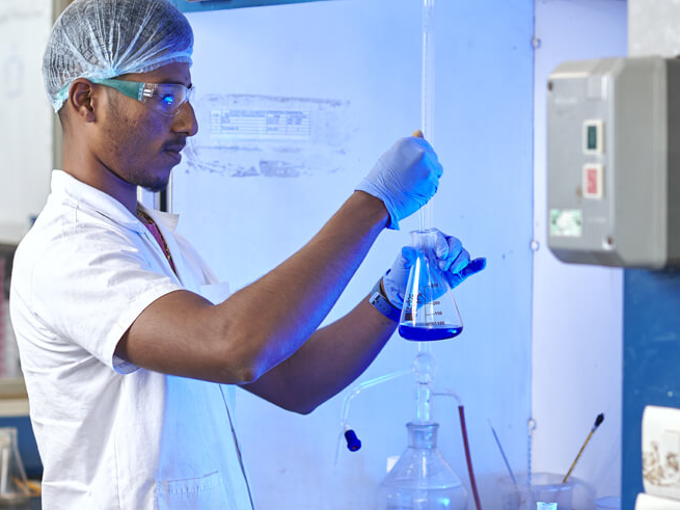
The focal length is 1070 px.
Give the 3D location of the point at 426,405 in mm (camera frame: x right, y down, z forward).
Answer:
(165, 288, 2047)

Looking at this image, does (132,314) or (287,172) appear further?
(287,172)

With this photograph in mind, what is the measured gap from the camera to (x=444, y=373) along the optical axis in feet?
6.86

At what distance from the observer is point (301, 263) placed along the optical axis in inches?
54.6

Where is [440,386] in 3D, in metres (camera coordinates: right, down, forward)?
(0.20, 0.26, 2.09)

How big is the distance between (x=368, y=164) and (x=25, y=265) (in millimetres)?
775

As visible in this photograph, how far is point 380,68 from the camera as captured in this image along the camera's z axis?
2080 mm

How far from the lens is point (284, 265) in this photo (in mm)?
1386

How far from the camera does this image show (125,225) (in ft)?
5.12

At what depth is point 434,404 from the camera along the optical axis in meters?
2.10

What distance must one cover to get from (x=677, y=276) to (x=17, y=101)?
2.52m

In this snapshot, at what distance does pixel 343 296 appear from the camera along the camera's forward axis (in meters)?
2.07

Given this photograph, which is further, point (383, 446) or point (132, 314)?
point (383, 446)

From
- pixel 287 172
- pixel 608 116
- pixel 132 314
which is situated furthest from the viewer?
pixel 287 172

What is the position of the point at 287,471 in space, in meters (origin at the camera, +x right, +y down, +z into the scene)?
(-0.10, 0.41, 2.04)

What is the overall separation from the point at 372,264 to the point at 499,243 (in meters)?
0.27

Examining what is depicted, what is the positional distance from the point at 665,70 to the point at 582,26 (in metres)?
1.07

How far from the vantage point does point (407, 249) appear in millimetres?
1675

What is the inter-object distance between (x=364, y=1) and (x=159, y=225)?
643mm

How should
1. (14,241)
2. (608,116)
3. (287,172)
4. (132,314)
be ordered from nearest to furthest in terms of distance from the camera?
(608,116) < (132,314) < (287,172) < (14,241)

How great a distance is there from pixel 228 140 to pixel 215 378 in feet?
2.47

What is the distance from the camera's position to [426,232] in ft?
5.61

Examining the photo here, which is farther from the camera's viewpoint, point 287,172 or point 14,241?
point 14,241
